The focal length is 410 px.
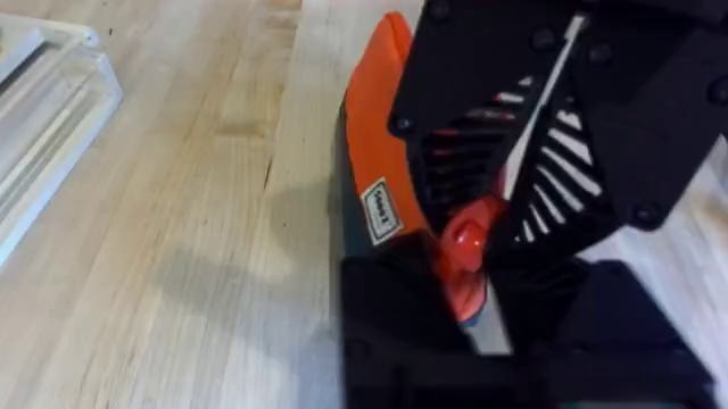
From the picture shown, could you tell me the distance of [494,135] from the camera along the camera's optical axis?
0.148 meters

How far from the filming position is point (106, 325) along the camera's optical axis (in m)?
0.232

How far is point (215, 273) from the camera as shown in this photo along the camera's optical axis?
25.6 cm

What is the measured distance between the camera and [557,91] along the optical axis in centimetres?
13.0

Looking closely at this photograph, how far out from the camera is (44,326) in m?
0.227

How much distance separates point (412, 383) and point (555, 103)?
9.7 cm

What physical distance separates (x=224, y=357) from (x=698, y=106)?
23.4cm

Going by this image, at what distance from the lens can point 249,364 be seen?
23.3 cm

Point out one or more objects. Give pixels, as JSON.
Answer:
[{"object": "pouch", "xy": [381, 135]}, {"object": "small white label", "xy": [379, 213]}]

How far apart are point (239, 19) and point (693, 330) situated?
442 millimetres

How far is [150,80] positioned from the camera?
1.087 feet

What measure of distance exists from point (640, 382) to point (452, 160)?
0.089 metres

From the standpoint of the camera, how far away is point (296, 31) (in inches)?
15.29

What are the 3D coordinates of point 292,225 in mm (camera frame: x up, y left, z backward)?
(-11, 46, -282)

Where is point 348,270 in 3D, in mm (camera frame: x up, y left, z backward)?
(-23, 4, -152)

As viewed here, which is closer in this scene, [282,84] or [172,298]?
[172,298]

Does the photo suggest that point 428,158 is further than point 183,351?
No
